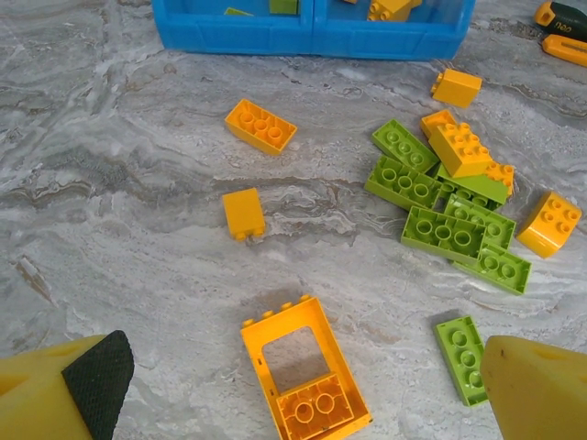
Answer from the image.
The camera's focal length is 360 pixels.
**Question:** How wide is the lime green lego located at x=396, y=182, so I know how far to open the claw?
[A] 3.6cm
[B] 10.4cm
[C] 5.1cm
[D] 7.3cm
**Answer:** A

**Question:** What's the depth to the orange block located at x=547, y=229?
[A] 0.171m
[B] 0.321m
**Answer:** B

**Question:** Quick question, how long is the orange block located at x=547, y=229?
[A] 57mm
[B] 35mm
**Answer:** A

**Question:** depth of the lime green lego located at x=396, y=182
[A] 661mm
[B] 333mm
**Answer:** B

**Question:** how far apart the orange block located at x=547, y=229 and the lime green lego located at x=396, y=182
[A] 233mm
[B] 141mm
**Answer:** B

